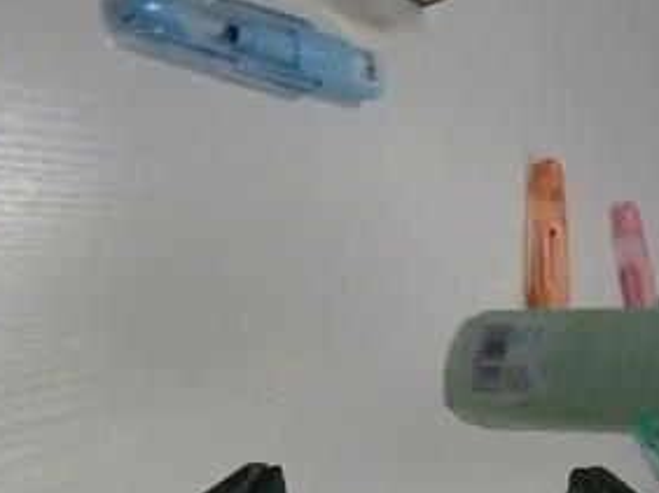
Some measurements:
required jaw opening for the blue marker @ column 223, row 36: 2.7 cm
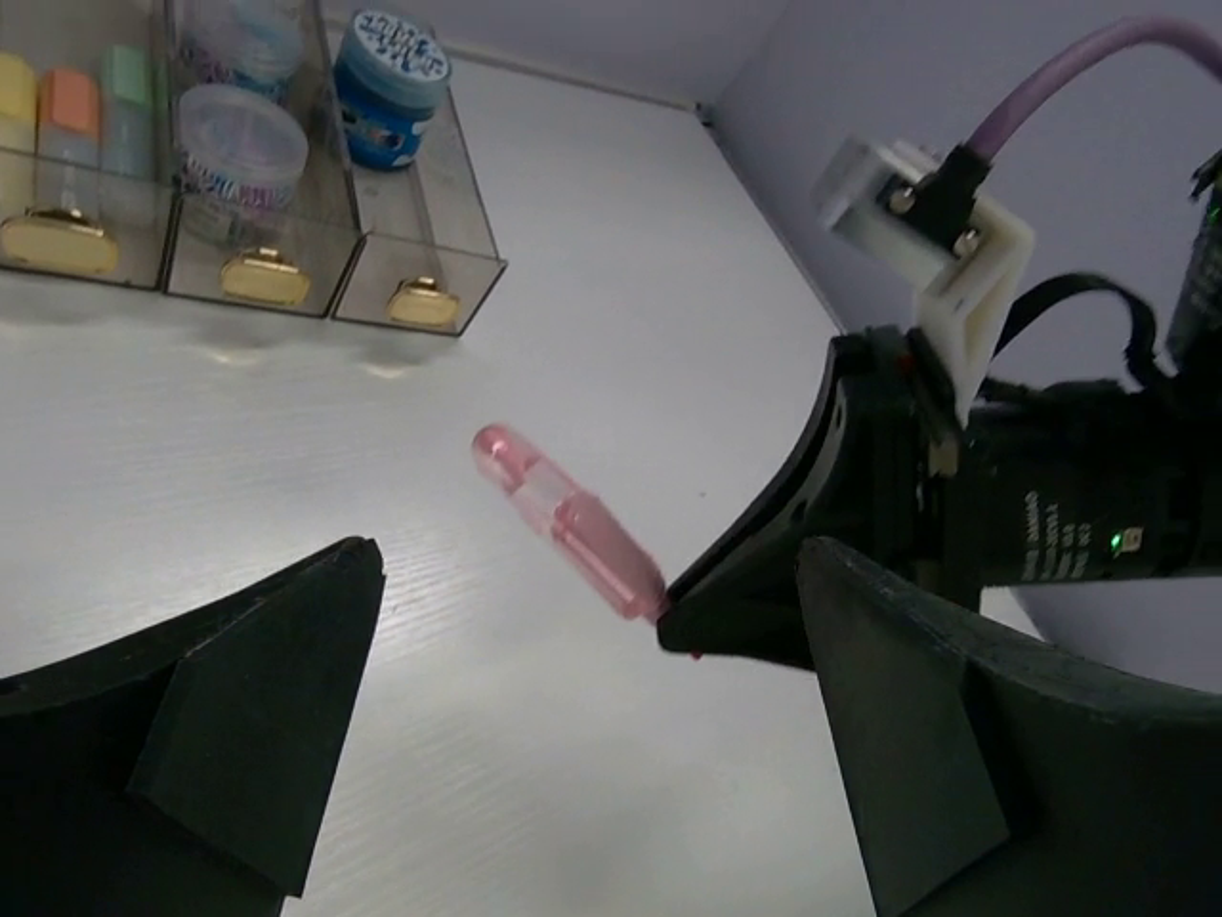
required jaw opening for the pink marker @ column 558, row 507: 2.2 cm
